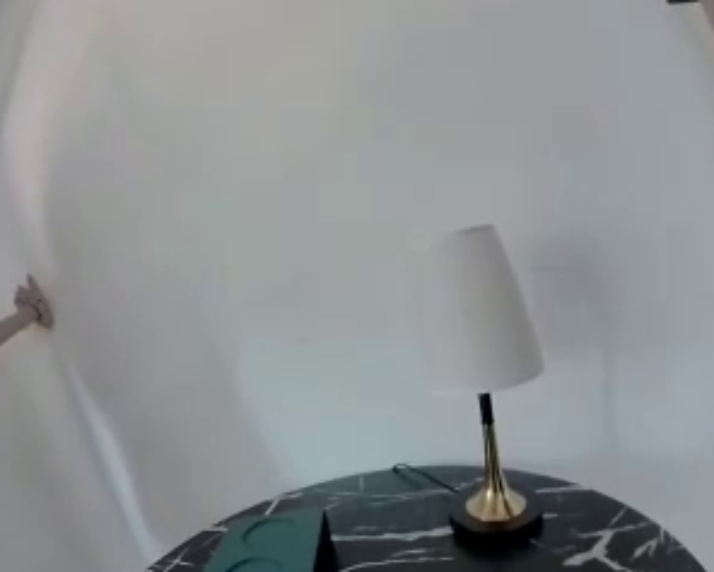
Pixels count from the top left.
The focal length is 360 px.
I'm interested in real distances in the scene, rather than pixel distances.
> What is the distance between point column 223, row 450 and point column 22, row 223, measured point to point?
96.3cm
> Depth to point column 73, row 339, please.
83.9cm
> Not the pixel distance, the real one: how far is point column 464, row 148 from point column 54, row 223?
101.3cm
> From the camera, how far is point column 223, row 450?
75.5cm
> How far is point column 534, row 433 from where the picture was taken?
63.3cm
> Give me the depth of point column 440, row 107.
65.5cm
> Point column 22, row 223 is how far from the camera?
86.0cm
